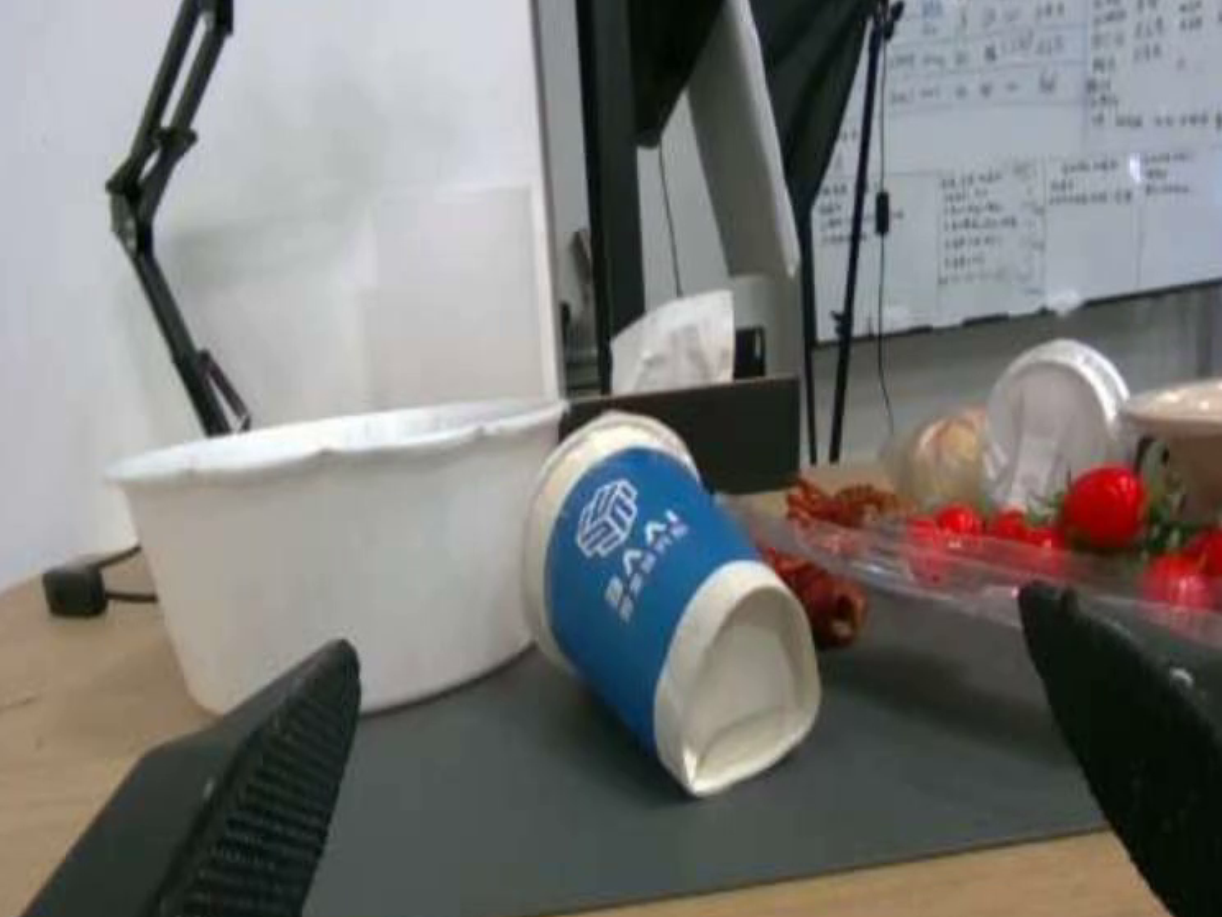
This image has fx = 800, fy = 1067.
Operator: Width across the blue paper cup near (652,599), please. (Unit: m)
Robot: 0.08 m
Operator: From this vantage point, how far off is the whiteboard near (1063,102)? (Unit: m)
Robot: 2.48 m
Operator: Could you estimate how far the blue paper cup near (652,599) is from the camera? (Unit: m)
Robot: 0.26 m
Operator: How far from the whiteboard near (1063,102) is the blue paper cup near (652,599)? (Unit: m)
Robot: 2.85 m
